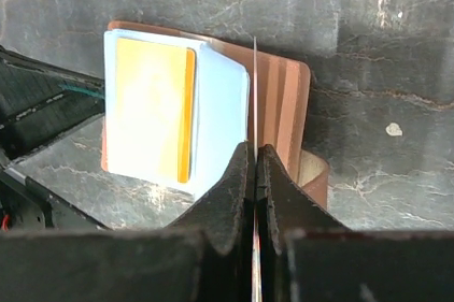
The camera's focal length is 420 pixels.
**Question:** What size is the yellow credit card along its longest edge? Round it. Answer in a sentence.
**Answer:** The estimated length of the yellow credit card is 0.08 meters.

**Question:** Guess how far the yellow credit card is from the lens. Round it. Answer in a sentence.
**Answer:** From the lens, the yellow credit card is about 0.25 meters away.

